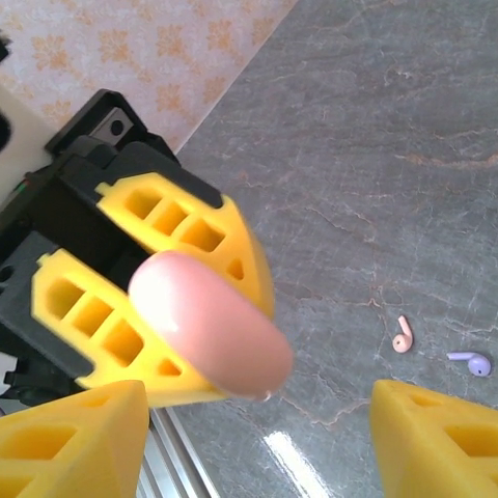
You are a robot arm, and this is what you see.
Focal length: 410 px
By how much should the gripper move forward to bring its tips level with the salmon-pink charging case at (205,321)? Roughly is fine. About 1 centimeter, forward only.
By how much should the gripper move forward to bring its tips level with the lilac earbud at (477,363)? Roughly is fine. About 18 centimeters, forward only.
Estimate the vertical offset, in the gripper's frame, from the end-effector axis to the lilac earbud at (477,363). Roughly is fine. It's 15 centimeters down in the gripper's frame.
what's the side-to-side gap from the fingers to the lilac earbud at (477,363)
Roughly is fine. Around 17 centimeters to the right.
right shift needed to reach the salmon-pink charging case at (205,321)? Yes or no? No
